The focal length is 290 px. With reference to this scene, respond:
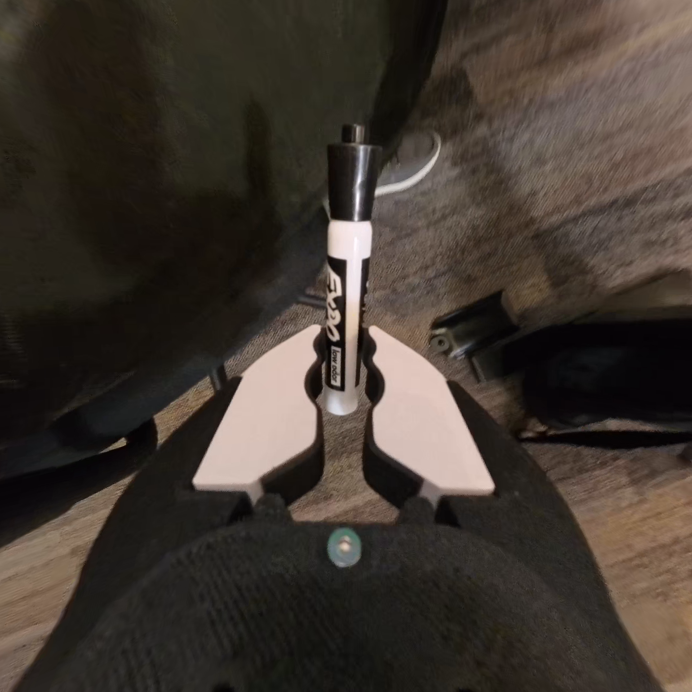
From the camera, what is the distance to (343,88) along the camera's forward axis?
225 millimetres

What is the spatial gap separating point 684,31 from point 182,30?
3.978 ft

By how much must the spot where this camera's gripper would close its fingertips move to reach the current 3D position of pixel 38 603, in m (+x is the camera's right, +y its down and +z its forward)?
(-0.944, 0.799, 0.746)

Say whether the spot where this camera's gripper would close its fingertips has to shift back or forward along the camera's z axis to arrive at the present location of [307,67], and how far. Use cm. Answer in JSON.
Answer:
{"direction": "forward", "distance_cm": 5.1}

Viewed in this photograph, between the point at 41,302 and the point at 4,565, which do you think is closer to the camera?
the point at 41,302

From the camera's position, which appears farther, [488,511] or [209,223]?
[209,223]

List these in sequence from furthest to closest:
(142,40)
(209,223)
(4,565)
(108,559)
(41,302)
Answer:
(4,565), (209,223), (41,302), (142,40), (108,559)

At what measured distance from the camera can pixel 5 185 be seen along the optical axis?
141 mm

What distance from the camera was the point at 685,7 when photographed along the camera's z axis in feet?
2.29

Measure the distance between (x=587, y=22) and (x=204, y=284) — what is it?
1127mm

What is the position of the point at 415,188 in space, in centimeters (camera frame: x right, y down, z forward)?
(18.1, -40.8, 75.3)

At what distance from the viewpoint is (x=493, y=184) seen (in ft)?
2.44

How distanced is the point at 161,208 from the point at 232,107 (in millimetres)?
77

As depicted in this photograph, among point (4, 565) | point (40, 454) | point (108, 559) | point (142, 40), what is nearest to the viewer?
point (108, 559)

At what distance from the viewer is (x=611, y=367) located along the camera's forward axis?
0.54m

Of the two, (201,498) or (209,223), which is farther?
(209,223)

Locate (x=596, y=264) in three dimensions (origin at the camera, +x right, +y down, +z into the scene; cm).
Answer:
(63.8, -20.7, 74.0)

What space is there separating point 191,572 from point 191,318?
240 mm

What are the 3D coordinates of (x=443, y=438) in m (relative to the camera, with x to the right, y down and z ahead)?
(0.025, 0.024, 0.076)

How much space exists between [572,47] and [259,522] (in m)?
1.16

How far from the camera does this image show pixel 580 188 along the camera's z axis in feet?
2.40

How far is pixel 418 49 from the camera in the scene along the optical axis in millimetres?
272

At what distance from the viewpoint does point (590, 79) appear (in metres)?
0.72

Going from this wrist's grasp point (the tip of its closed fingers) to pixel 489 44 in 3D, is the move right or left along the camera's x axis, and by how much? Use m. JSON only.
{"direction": "right", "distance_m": 0.359}

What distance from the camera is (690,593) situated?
76.7 centimetres

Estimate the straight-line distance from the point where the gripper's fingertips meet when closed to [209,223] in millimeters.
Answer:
144

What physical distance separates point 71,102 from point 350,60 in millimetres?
182
